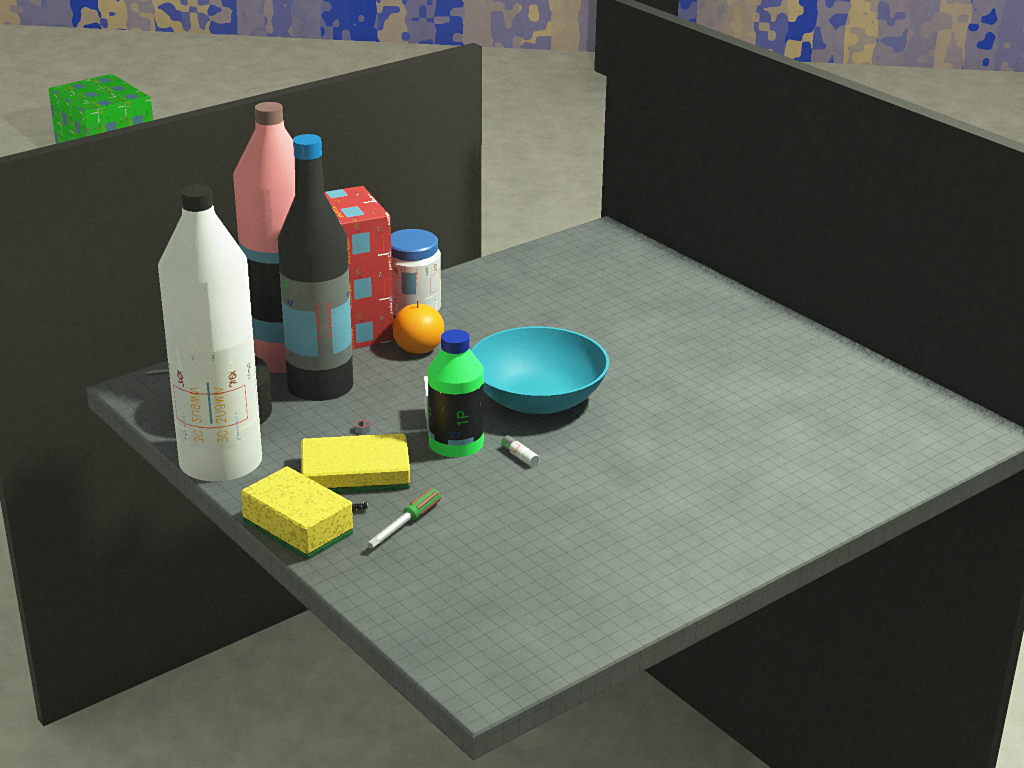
<question>Measure how far the screwdriver at x=409, y=515 and the surface at x=273, y=516 are from each other. I need it in cm. No need to be exact.</question>
<answer>Close to 14 centimeters.</answer>
<question>Give me the range from the camera to the sponge at x=297, y=512. I need it in cm. No need to be exact.</question>
<answer>Around 164 centimeters.</answer>
<question>Checking: how far is the surface at x=449, y=322 from my camera right now? I need it in cm. No need to be exact.</question>
<answer>It's roughly 207 centimeters from the lens.</answer>
<question>The sponge at x=297, y=512 from the surface at x=449, y=322, distance? I need it in cm. No need to be exact.</question>
<answer>~49 centimeters</answer>
<question>Tell me the distance from the viewpoint to the bowl at x=540, y=368. I need it in cm. No need to be exact.</question>
<answer>Somewhere near 195 centimeters.</answer>
<question>Say the depth of the screwdriver at x=409, y=515. I need it in cm. No need to be exact.</question>
<answer>It's roughly 169 centimeters from the lens.</answer>
<question>Depth of the surface at x=273, y=516 from the viewer? I need it in cm. No need to be exact.</question>
<answer>The surface at x=273, y=516 sits about 165 centimeters away.</answer>
